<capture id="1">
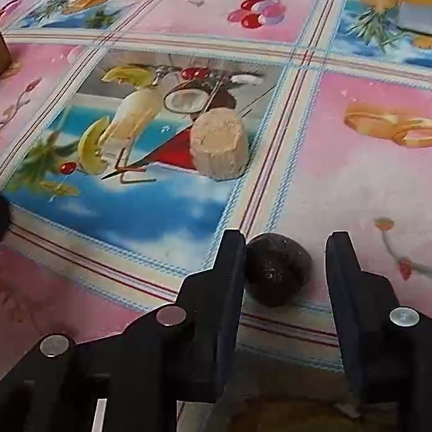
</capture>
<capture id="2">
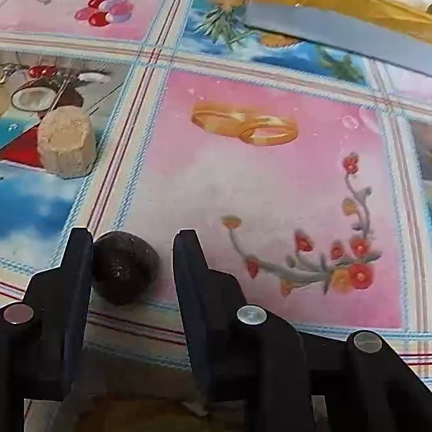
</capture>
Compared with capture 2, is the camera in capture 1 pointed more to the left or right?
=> left
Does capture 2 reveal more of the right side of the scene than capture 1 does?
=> yes
